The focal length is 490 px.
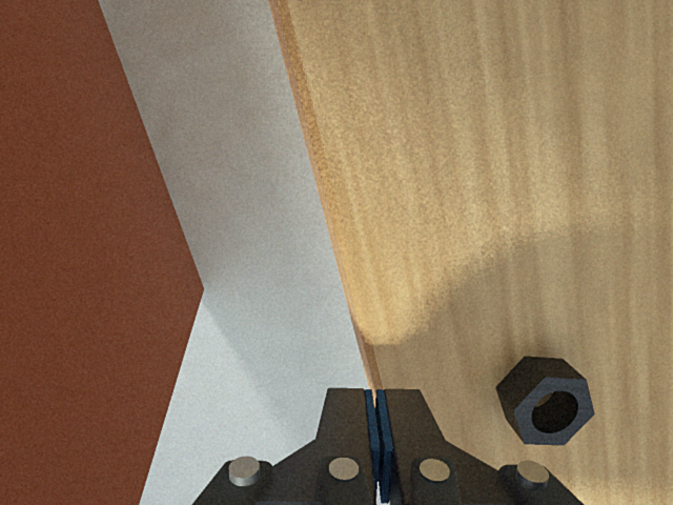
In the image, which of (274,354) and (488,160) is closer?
(488,160)

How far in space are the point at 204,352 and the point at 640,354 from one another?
104.2 centimetres

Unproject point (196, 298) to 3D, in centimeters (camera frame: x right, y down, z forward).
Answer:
(-27.3, 8.9, 94.7)

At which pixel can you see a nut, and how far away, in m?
(553, 411), 0.127 m

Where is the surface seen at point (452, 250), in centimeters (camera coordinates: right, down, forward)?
(2.7, 0.0, 11.3)

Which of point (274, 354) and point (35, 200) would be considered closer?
point (35, 200)

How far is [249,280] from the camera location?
1045 millimetres

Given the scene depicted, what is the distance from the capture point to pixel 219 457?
3.848 ft

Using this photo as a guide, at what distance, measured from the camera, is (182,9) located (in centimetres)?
87.0

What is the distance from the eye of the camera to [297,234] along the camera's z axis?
1028 millimetres

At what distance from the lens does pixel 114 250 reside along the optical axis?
611mm

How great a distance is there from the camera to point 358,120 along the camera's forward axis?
10.1 cm

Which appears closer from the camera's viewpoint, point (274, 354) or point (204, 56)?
point (204, 56)

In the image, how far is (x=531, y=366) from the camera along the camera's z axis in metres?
0.121

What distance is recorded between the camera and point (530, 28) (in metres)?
0.100

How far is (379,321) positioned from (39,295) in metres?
0.407

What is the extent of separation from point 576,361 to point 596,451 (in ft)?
0.106
